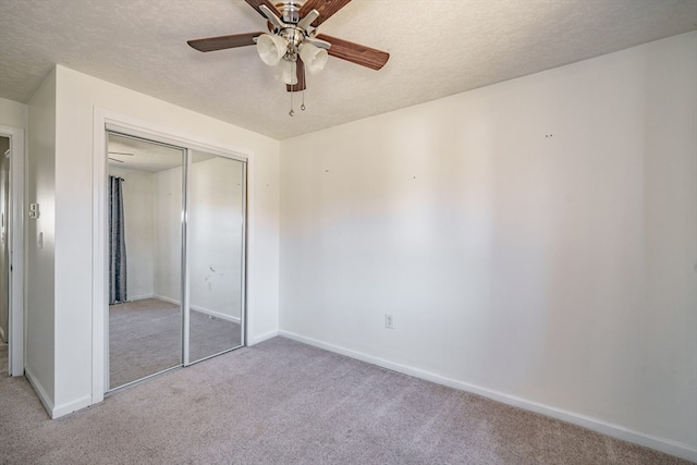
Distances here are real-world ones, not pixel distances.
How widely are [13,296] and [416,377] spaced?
361 centimetres

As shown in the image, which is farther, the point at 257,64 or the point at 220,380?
the point at 220,380

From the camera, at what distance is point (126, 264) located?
2.66 m

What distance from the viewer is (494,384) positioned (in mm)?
2303

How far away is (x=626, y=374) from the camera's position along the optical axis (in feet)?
6.12

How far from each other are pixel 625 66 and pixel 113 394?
167 inches

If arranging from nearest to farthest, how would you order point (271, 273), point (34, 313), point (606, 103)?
point (606, 103)
point (34, 313)
point (271, 273)

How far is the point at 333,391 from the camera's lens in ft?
7.94

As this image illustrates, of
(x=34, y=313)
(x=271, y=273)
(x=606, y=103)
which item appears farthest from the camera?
(x=271, y=273)

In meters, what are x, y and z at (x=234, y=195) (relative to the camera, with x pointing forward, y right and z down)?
(3.29, -1.25, -0.41)

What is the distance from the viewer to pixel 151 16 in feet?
5.15

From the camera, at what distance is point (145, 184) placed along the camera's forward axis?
8.81 feet

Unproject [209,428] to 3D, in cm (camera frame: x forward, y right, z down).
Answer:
(196, -91, 128)

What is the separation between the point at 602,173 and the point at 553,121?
472 millimetres

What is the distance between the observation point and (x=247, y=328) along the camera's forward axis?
3322mm

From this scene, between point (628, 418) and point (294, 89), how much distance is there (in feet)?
9.59

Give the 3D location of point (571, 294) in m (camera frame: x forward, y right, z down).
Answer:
(2.02, 1.51, 0.42)

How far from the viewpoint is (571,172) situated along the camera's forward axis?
6.61 feet

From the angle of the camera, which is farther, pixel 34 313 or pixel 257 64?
pixel 34 313

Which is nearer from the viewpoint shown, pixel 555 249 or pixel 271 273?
pixel 555 249

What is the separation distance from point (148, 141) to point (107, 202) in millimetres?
614

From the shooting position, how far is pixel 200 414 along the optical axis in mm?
2102

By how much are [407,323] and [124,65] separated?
2.93 m
